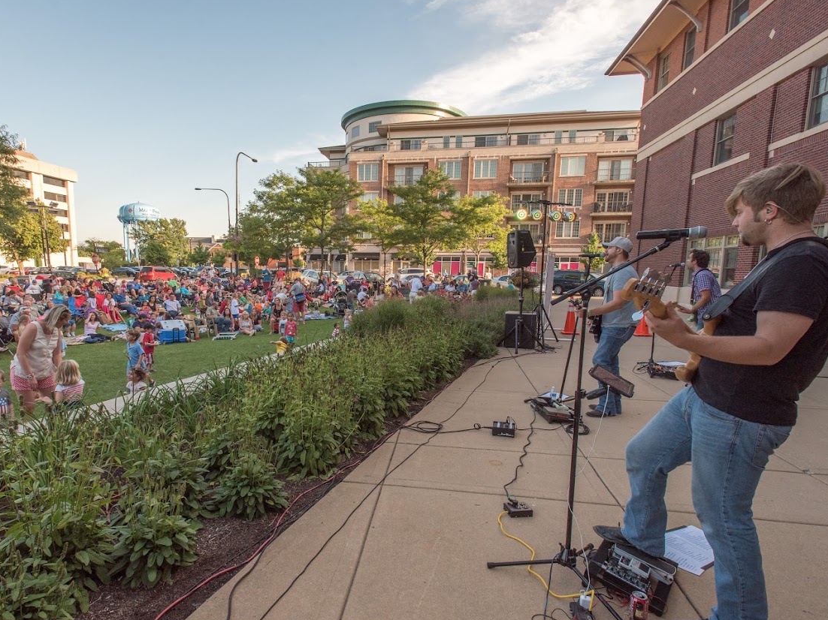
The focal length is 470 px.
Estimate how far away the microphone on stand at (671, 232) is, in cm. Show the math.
Edge pixels: (635, 236), (707, 231)
Real size: about 39.7 cm
Size in pixels = sqrt((707 - 635)^2 + (236 - 231)^2) = 72 px
Distance from the camera = focal length * real size / size in pixels = 470 * 39.7 / 72 = 259.2 cm
